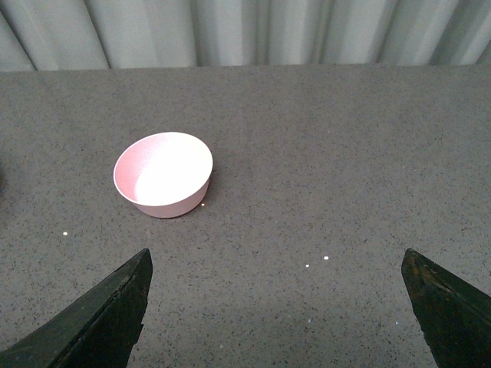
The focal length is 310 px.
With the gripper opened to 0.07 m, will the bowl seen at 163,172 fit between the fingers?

No

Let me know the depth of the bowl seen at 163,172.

0.427 m

